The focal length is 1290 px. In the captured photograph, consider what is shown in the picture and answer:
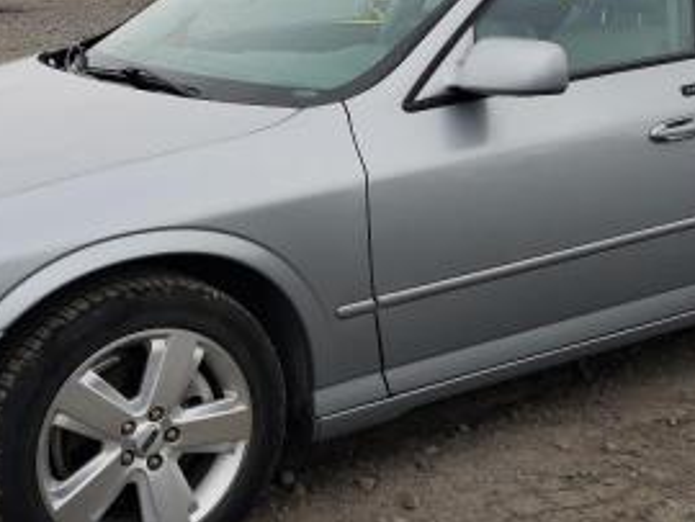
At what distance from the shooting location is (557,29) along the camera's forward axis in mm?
3458

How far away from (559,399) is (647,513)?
2.36 feet

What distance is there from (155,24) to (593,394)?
68.6 inches

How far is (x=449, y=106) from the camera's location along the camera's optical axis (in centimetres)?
316

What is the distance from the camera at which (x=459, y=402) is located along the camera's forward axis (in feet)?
12.8

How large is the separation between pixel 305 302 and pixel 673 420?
1328 millimetres

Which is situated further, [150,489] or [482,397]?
[482,397]

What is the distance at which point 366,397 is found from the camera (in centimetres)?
319

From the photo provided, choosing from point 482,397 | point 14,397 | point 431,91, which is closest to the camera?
point 14,397

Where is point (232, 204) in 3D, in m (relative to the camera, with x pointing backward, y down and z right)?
(-2.86, -0.13, -0.25)

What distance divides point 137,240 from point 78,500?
571mm

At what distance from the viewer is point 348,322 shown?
3.08m

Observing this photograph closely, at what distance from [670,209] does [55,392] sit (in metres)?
1.78

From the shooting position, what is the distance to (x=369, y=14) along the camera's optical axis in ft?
11.3

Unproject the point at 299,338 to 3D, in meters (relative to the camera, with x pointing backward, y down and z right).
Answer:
(-3.06, 0.18, -0.11)

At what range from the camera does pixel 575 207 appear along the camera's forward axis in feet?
11.0

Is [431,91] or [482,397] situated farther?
[482,397]

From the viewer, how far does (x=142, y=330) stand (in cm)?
277

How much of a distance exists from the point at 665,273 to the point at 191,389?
4.81 ft

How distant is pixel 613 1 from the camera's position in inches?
140

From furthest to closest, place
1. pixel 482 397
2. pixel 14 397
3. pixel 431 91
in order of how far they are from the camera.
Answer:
1. pixel 482 397
2. pixel 431 91
3. pixel 14 397

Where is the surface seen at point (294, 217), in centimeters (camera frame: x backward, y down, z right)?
(-294, -10, -12)

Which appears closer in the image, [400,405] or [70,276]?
[70,276]
